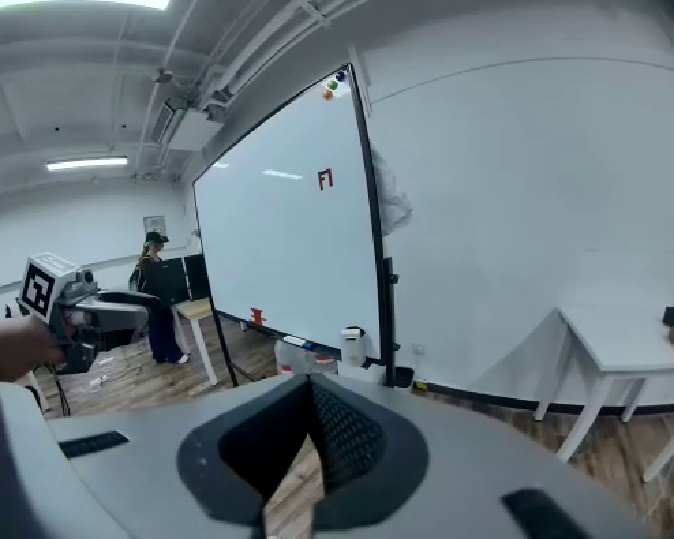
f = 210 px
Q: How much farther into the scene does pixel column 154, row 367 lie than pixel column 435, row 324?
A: 42 centimetres
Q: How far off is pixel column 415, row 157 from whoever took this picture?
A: 122 centimetres
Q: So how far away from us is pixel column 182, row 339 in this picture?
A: 208 centimetres
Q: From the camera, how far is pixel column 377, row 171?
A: 52 centimetres
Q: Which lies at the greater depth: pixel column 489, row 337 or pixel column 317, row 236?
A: pixel column 489, row 337
